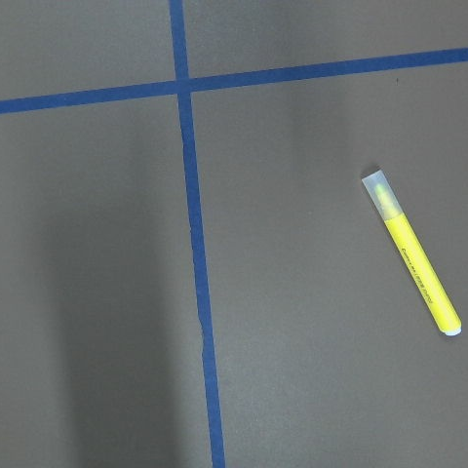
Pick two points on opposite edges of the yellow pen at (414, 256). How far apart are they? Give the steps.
Physical size ~ 13.5 cm
Endpoints: (371, 175), (455, 334)
Size in pixels = sqrt((455 - 371)**2 + (334 - 175)**2) = 180 px
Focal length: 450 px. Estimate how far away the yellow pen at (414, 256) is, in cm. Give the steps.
Distance = focal length * physical size / size in pixels = 450 * 13.5 / 180 = 33.8 cm
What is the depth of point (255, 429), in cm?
35.5
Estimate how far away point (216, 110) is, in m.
0.346
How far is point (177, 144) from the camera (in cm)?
34.9
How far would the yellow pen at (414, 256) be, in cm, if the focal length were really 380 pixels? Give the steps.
Distance = focal length * physical size / size in pixels = 380 * 13.5 / 180 = 28.5 cm
